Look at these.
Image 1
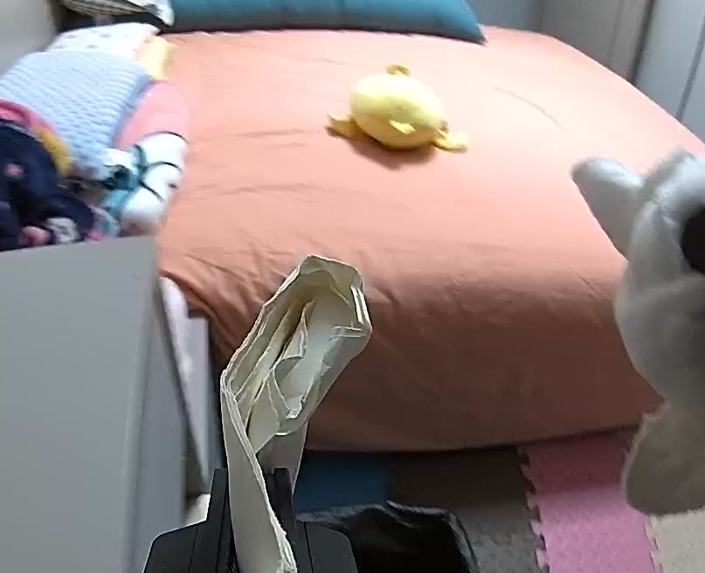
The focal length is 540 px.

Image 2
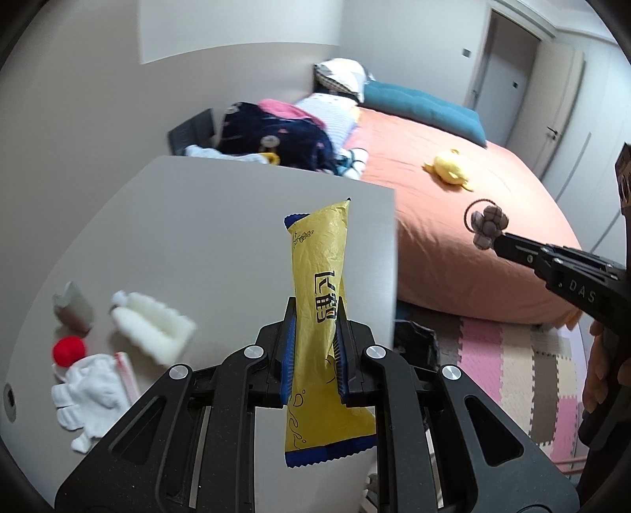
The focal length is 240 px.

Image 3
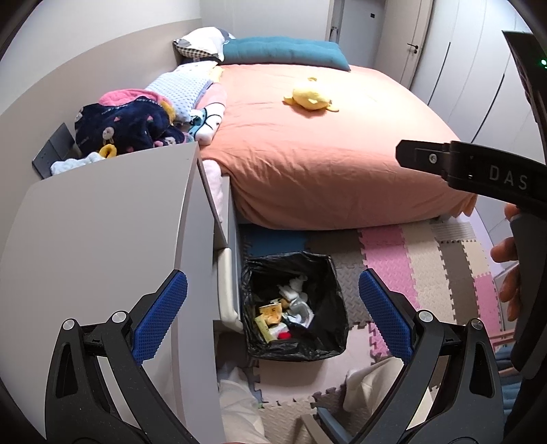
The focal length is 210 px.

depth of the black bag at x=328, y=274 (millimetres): 745
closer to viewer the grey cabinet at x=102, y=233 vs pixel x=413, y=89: grey cabinet at x=102, y=233
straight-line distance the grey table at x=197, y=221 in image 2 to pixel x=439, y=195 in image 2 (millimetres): 933
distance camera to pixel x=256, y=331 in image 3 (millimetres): 752
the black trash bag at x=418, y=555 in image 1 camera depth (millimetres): 759
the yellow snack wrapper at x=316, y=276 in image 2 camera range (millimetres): 109
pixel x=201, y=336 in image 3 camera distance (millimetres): 223
